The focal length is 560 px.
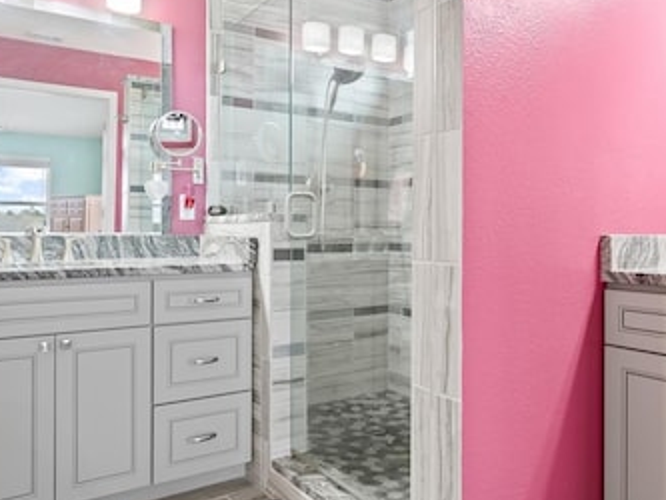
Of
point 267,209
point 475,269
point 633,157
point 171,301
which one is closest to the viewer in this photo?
point 475,269

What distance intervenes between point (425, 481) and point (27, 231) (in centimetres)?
189

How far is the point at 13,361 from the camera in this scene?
6.03 ft

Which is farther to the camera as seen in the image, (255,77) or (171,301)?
(255,77)

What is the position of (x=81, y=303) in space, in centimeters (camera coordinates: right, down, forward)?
(-88, 18, 195)

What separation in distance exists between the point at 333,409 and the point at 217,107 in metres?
1.59

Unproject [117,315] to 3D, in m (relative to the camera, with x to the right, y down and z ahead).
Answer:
(-0.78, 0.23, 2.03)

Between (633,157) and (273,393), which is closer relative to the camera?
(633,157)

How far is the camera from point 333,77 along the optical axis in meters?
2.66

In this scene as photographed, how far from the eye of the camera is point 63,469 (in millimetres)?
1925

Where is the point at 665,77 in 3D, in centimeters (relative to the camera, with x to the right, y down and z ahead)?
(111, -58, 189)

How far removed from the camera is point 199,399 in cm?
221

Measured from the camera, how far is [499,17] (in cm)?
140

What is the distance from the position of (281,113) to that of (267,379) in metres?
1.22

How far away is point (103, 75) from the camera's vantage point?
2586 mm

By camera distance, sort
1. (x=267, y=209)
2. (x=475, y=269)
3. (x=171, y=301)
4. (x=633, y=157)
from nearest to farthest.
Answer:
(x=475, y=269) < (x=633, y=157) < (x=171, y=301) < (x=267, y=209)

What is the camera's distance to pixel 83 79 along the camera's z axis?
2.54 m

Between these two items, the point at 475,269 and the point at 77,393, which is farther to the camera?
the point at 77,393

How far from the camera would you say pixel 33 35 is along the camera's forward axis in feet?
7.96

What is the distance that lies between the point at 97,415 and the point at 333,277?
1146mm

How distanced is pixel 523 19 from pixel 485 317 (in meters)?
0.78

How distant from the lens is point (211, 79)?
2.83 metres

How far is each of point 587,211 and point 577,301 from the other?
0.86 feet
